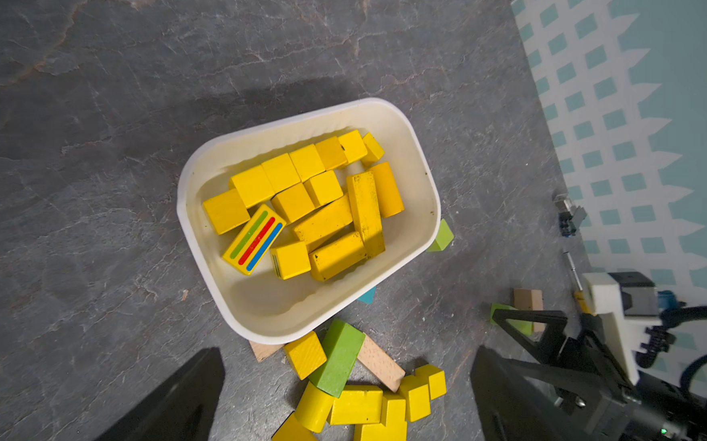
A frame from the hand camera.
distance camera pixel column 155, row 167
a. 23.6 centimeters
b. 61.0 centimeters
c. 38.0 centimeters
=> a
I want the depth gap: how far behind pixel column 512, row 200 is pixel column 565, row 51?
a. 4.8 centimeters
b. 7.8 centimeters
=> b
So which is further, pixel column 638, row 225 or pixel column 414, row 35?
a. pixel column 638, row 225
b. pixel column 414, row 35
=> a
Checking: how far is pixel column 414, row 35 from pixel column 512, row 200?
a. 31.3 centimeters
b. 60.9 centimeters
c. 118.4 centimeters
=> a
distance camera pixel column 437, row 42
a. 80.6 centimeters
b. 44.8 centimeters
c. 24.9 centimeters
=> b
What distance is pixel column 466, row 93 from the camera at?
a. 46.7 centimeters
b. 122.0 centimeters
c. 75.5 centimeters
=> a
